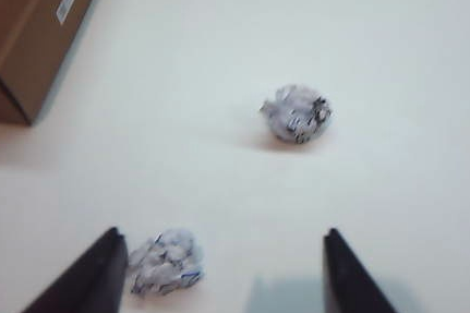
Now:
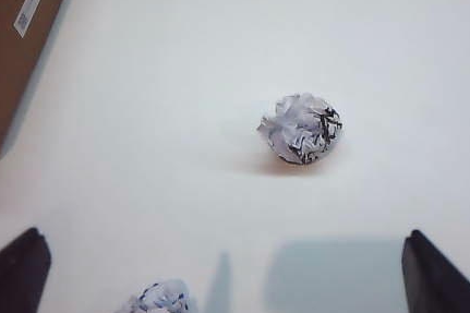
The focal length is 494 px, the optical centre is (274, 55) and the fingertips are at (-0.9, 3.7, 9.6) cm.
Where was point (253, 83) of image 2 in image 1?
[257, 74]
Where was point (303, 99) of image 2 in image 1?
[299, 90]
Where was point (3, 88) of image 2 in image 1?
[44, 65]
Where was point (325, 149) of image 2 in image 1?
[316, 131]
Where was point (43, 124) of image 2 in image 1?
[74, 98]
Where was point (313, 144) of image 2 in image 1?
[306, 126]
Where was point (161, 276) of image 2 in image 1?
[172, 225]
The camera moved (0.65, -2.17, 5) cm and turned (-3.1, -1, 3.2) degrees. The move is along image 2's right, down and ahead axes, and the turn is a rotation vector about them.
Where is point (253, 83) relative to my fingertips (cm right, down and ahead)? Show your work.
In image 1: (257, 74)
Lens distortion: small
With the camera's turn undone = (257, 74) rotated by (3.1, 1, -3.2) degrees = (266, 48)
Disparity in y = 48 - 83 = -35 px
Pixels from centre = 48 - 55 = -7 px
Depth = (focal length × move down - pixels from centre × move ahead) / disparity = (494 × (-2.17) - (-7) × 5) / (-35) = (-1071.98 - (-35)) / (-35) = -1036.98 / (-35) = 29.6 cm
Right of the camera = (x - centre x) × depth / focal length = (253 - 274) × 29.6 / 494 = -1.3 cm
Down from the camera = (y - centre y) × depth / focal length = (83 - 55) × 29.6 / 494 = 1.7 cm
From the fingertips = (right, down, depth) - fingertips = (-1.3, 1.7, 29.6) - (-0.9, 3.7, 9.6) = (-0.4, -2.0, 20.0) cm
If I closed now, would that point be between the fingertips? no
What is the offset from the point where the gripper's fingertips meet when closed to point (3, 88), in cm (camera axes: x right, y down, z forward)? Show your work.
In image 1: (44, 65)
Lens distortion: small
With the camera's turn undone = (44, 65) rotated by (3.1, 1, -3.2) degrees = (55, 51)
Disparity in x = 55 - 3 = 52 px
Pixels from centre = 55 - 274 = -219 px
Depth = (focal length × move right - pixels from centre × move ahead) / disparity = (494 × 0.65 - (-219) × 5) / 52 = (321.1 - (-1095)) / 52 = 1416.1 / 52 = 27.2 cm
Right of the camera ≈ -14.7 cm
Down from the camera ≈ 1.8 cm
From the fingertips = (right, down, depth) - fingertips = (-14.7, 1.8, 27.2) - (-0.9, 3.7, 9.6) = (-13.8, -1.9, 17.6) cm
If I closed now, would that point be between the fingertips? no
